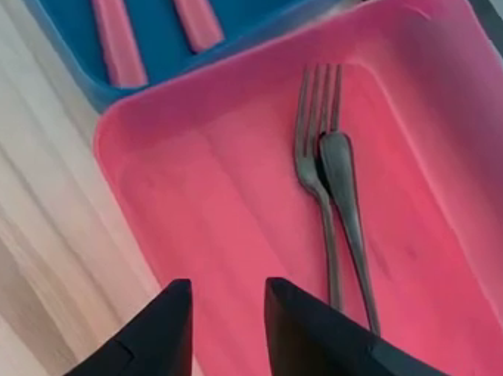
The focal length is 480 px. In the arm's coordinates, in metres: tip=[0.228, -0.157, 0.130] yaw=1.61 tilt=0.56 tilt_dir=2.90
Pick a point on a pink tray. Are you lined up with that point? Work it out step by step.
Pink tray: at (502, 307)
Going straight down, the gripper lands at: (163, 297)
Gap right in the image ≈ 0.198 m
Gap up in the image ≈ -0.007 m
Image right, in the arm's axes = (cos(yaw), sin(yaw)) = (cos(1.61), sin(1.61)) = (-0.039, 0.999)
Image up, in the arm's axes = (-sin(yaw), cos(yaw)) = (-0.999, -0.039)
Move = gap right × image right + gap up × image up = 0.198 × (-0.039, 0.999) + (-0.007) × (-0.999, -0.039) = (-0.001, 0.198) m
Target = tip + move = (0.228, -0.157) + (-0.001, 0.198) = (0.227, 0.041) m
Length of the move = √((-0.001)² + 0.198²) = 0.198 m
Lined up (within 0.02 m)? 0.198 ≥ 0.02, so no
